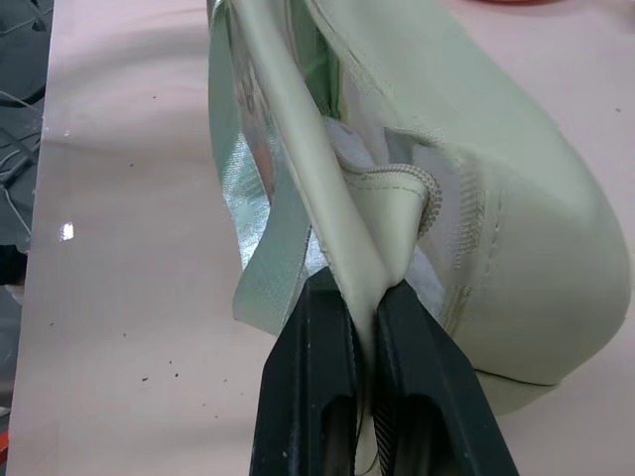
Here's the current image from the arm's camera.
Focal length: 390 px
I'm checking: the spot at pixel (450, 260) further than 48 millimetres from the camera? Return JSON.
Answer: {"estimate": true}
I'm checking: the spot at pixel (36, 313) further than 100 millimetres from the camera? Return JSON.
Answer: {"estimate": true}
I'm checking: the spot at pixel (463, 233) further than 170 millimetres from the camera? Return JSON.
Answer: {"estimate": false}
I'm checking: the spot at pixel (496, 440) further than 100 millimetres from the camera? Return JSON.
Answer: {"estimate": false}
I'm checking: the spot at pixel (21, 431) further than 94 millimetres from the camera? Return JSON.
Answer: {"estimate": true}
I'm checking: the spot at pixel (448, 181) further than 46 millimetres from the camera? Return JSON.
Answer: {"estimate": true}
